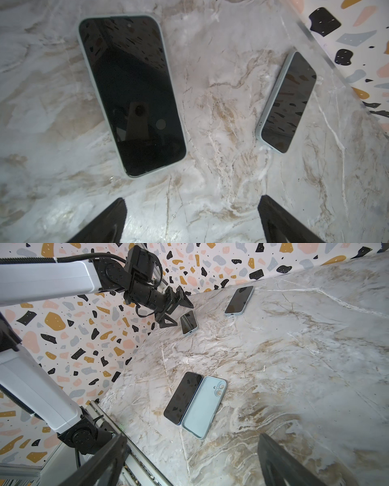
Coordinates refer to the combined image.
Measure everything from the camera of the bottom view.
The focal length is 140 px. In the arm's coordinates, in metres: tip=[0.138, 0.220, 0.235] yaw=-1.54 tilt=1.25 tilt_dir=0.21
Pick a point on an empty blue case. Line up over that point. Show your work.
Empty blue case: at (203, 406)
Going straight down, the gripper lands at: (251, 473)
Offset right in the image ≈ -0.080 m
Offset up in the image ≈ 0.136 m
Image right, in the arm's axes = (cos(yaw), sin(yaw)) = (cos(-1.54), sin(-1.54)) = (0.031, -1.000)
Image up, in the arm's axes = (-sin(yaw), cos(yaw)) = (1.000, 0.031)
Move = offset right * image right + offset up * image up = -0.080 * (0.031, -1.000) + 0.136 * (1.000, 0.031) = (0.134, 0.084) m
Target = tip + move = (0.138, 0.220) + (0.134, 0.084) = (0.272, 0.304) m
Distance to move = sqrt(0.134^2 + 0.084^2) = 0.158 m
Already lined up (within 0.02 m)? 0.158 >= 0.02, so no
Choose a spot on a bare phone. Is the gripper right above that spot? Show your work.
Bare phone: at (182, 397)
Going straight down, the gripper lands at: (251, 473)
Offset right in the image ≈ -0.141 m
Offset up in the image ≈ 0.172 m
Image right, in the arm's axes = (cos(yaw), sin(yaw)) = (cos(-1.54), sin(-1.54)) = (0.031, -1.000)
Image up, in the arm's axes = (-sin(yaw), cos(yaw)) = (1.000, 0.031)
Move = offset right * image right + offset up * image up = -0.141 * (0.031, -1.000) + 0.172 * (1.000, 0.031) = (0.168, 0.146) m
Target = tip + move = (0.138, 0.220) + (0.168, 0.146) = (0.306, 0.366) m
Distance to move = sqrt(0.168^2 + 0.146^2) = 0.223 m
Lined up (within 0.02 m)? 0.223 >= 0.02, so no
